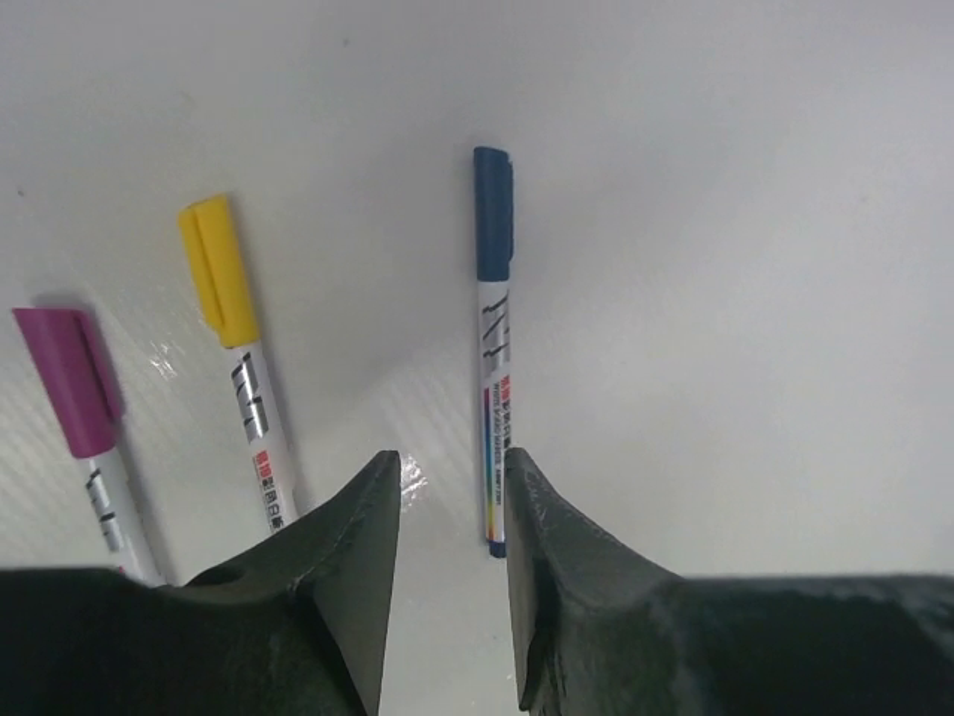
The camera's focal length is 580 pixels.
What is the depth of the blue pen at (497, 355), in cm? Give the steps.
Actual size ≈ 14.3 cm
Edges: (492, 148), (503, 556)
Size in pixels = sqrt((503 - 492)^2 + (556 - 148)^2) = 408 px
Distance from the camera = focal length * actual size / size in pixels = 580 * 14.3 / 408 = 20.3 cm
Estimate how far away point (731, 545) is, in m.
0.26
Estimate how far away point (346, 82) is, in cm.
17.0
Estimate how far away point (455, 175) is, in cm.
18.6
